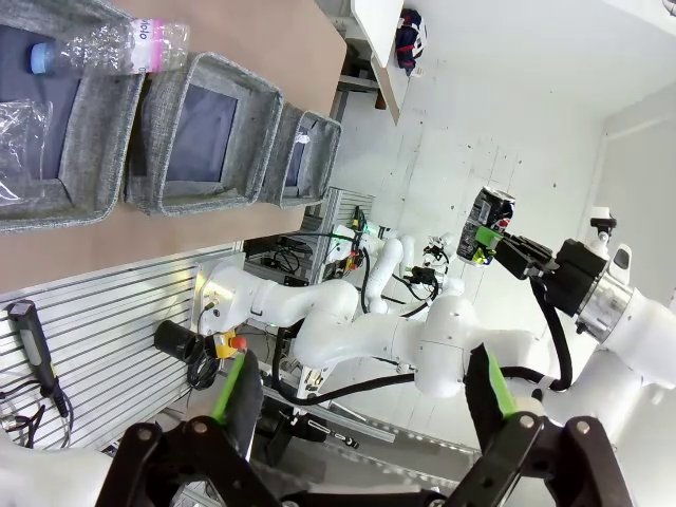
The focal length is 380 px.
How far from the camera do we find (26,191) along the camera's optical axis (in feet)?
1.012

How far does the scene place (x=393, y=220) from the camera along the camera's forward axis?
374.2 cm

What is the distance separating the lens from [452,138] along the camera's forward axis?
11.201 feet

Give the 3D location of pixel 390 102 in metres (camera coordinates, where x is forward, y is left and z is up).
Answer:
(2.615, -0.347, 1.132)

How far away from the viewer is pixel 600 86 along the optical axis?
221.7 cm

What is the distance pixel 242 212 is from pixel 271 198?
0.080 m

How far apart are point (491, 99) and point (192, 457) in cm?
376.7

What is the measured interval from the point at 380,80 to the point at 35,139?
83.37 inches

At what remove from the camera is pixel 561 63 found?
219.8cm

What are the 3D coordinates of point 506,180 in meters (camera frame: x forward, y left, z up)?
(3.324, -1.535, 0.741)

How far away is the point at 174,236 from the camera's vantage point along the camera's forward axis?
24.14 inches

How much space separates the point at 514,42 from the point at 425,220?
1.882m

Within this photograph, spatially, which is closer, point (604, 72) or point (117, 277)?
point (117, 277)

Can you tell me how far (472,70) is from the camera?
10.171 feet

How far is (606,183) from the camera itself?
8.977 ft

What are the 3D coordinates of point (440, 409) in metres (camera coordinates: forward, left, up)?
(3.954, -1.094, -1.665)

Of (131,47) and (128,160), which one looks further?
(128,160)

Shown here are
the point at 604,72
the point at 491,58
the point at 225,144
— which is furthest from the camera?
the point at 491,58

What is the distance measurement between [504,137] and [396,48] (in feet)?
5.110

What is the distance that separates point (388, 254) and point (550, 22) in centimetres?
171.1

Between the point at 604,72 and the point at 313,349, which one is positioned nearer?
the point at 313,349

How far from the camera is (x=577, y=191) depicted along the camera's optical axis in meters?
3.102

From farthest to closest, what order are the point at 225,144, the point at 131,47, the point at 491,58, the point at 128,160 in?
the point at 491,58 > the point at 225,144 > the point at 128,160 > the point at 131,47
